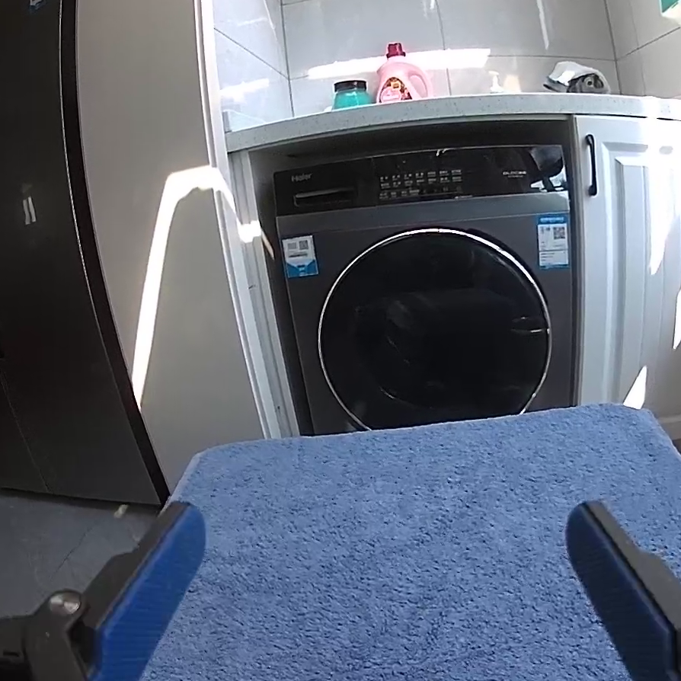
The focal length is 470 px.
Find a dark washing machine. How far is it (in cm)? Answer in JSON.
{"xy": [429, 269], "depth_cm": 88.7}
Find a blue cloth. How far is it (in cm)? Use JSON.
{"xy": [386, 660], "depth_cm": 28.6}
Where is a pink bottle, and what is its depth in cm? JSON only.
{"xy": [399, 80], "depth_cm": 122.3}
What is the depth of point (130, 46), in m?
0.682
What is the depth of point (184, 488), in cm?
51.3
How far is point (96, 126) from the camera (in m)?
0.753
